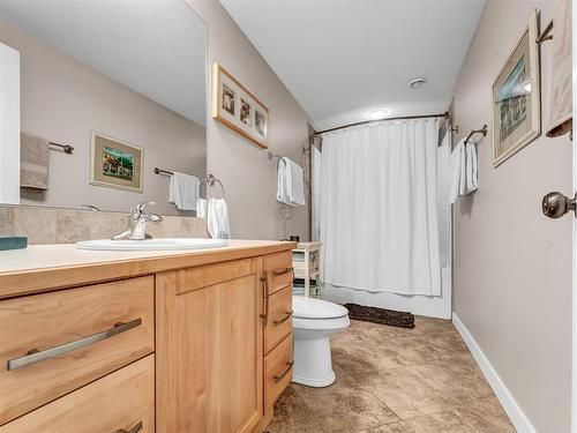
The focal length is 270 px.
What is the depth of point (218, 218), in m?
1.50
